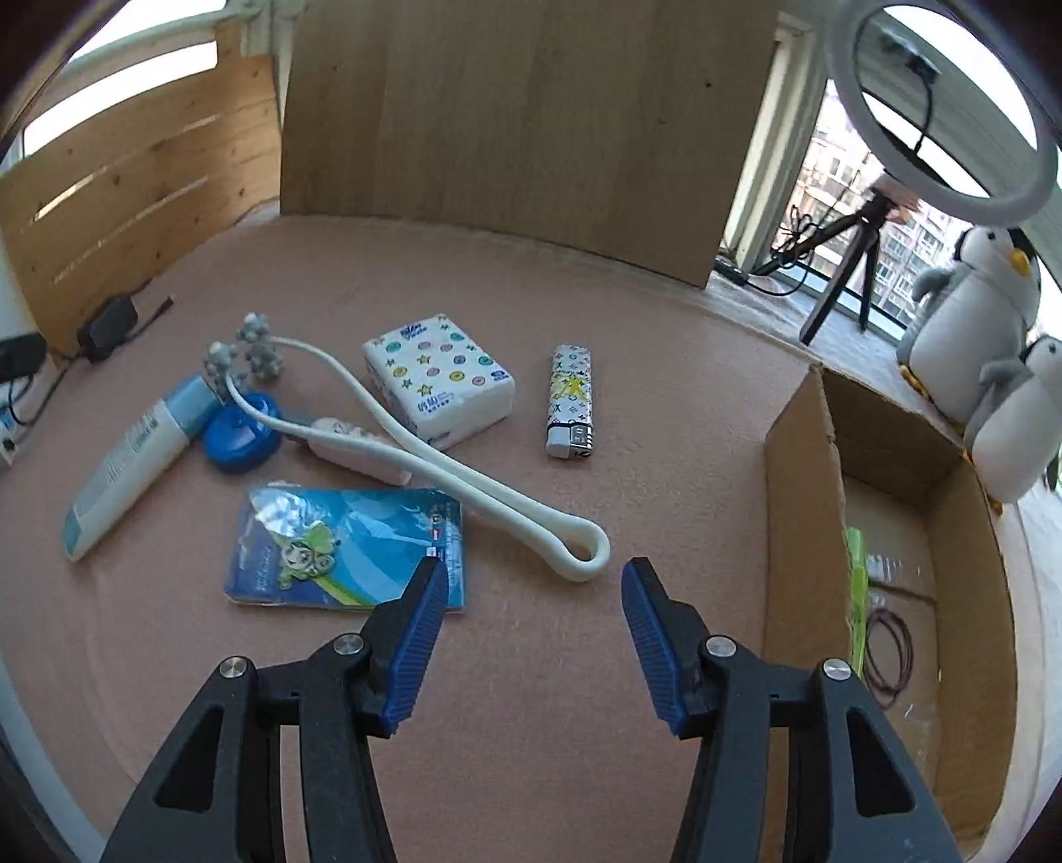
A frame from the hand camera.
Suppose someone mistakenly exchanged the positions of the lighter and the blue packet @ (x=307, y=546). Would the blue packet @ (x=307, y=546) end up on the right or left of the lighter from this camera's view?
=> Right.
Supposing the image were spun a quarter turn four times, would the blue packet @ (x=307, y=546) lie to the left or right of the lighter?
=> Left.
